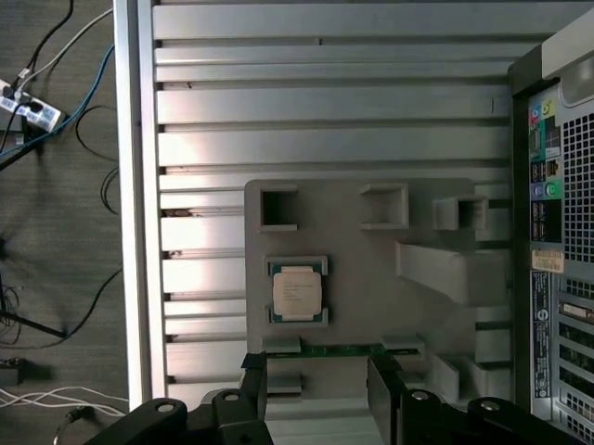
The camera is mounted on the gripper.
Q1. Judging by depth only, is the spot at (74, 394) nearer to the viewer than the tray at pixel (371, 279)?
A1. no

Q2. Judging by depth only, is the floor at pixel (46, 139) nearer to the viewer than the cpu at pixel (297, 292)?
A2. no

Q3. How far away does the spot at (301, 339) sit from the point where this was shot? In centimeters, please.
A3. 34.3 cm

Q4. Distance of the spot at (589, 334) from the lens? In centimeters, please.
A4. 29.1 cm

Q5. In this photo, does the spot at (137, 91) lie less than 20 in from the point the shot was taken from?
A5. yes

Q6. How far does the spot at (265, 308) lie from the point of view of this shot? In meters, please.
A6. 0.332 m

